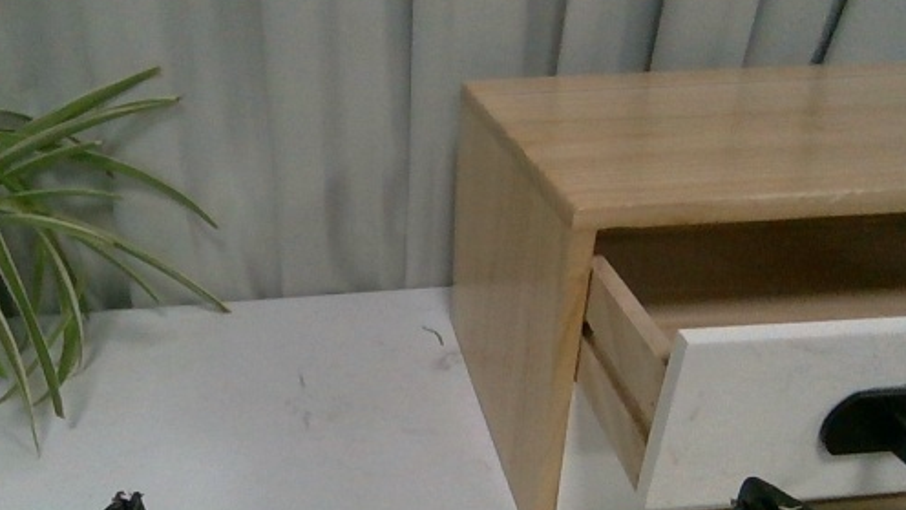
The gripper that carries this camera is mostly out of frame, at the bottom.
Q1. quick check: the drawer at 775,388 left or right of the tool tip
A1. Right

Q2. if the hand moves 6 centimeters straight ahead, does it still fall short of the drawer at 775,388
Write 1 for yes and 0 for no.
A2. 1

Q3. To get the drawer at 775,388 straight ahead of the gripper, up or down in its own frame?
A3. Down

